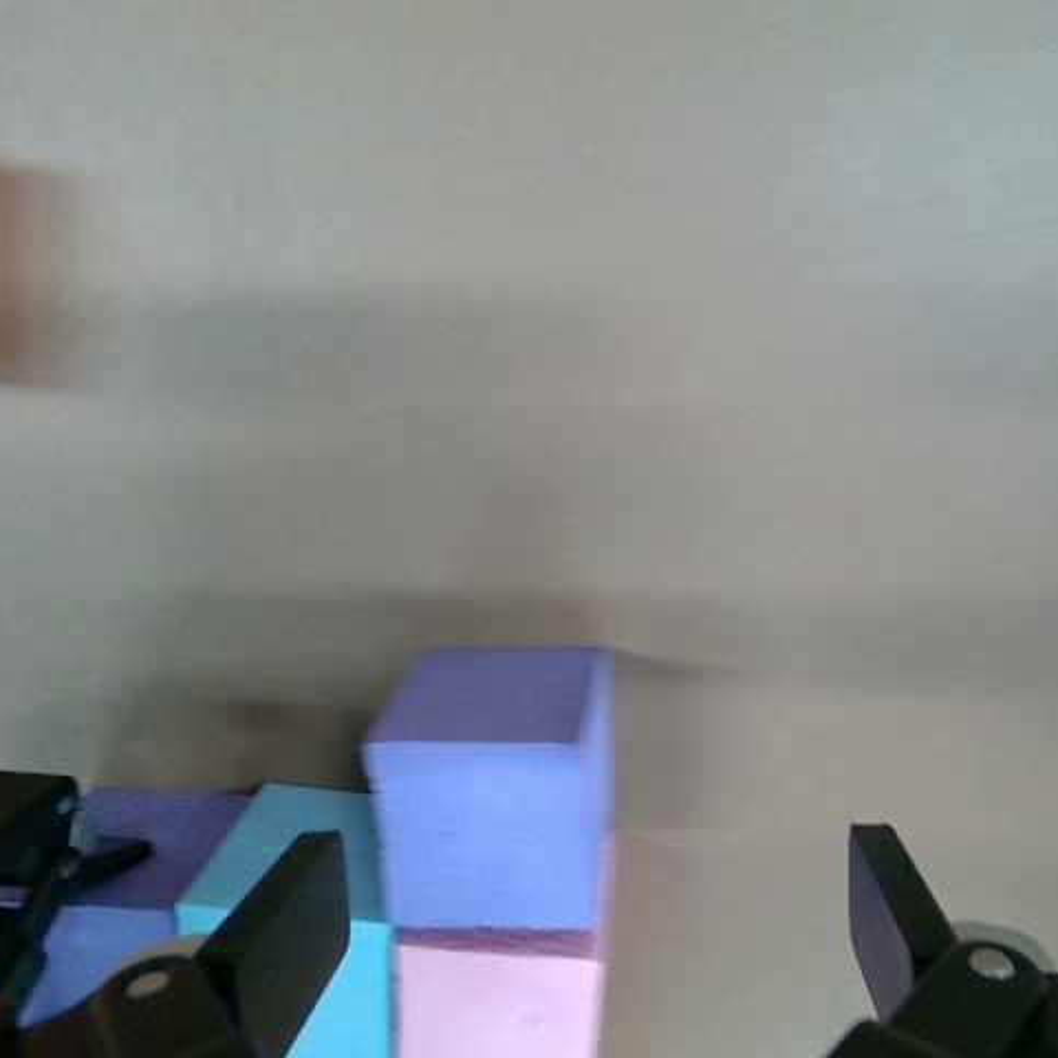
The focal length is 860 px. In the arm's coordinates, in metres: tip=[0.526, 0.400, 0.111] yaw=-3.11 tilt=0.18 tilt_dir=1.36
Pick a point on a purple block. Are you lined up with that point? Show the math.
Purple block: pixel (117, 915)
Going straight down, the gripper lands at: (632, 620)
Error right in the image ~ -0.138 m
Error up in the image ~ -0.060 m
Image right, in the arm's axes = (cos(yaw), sin(yaw)) = (cos(-3.11), sin(-3.11)) = (-1.000, -0.032)
Image up, in the arm's axes = (-sin(yaw), cos(yaw)) = (0.032, -1.000)
Move = error right * image right + error up * image up = -0.138 * (-1.000, -0.032) + (-0.060) * (0.032, -1.000) = (0.136, 0.064) m
Target = tip + move = (0.526, 0.400) + (0.136, 0.064) = (0.662, 0.464) m
Length of the move = sqrt(0.136**2 + 0.064**2) = 0.150 m
Lined up (within 0.02 m)? 0.150 >= 0.02, so no
